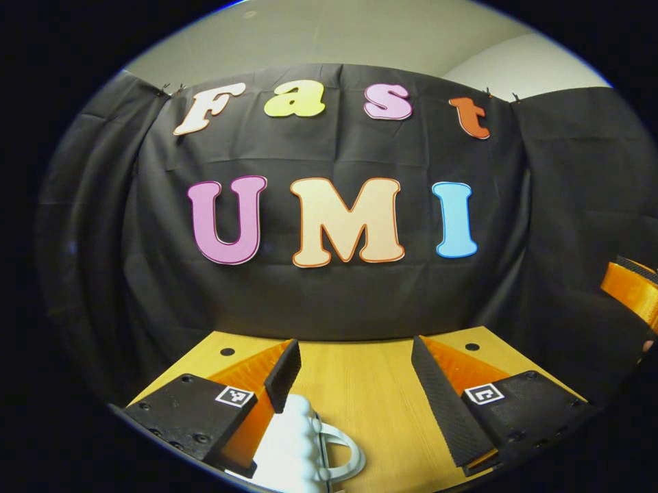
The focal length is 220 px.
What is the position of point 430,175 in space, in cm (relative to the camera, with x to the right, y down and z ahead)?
(32.3, -26.7, 62.6)

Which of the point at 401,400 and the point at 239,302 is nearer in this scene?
the point at 401,400

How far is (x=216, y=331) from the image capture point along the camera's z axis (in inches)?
29.36

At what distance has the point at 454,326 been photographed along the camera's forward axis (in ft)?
2.154

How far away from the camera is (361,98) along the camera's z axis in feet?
1.959

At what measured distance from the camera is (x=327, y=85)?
22.92 inches

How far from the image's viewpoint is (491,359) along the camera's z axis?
446 millimetres

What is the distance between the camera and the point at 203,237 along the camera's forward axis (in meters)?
0.673

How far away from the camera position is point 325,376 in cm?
51.6

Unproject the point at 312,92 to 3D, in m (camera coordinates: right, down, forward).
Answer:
(-0.081, -0.615, 0.589)

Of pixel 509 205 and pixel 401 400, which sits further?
pixel 509 205

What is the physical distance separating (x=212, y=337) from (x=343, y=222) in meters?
0.701

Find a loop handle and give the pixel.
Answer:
(345,458)

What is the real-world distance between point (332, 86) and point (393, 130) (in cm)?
29.4

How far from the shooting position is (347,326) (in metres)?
0.678

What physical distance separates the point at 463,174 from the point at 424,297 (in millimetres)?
499

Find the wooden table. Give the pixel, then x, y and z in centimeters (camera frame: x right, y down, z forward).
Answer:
[356, 383], at (6.0, 41.4, 47.3)

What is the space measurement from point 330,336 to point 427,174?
69.4 cm
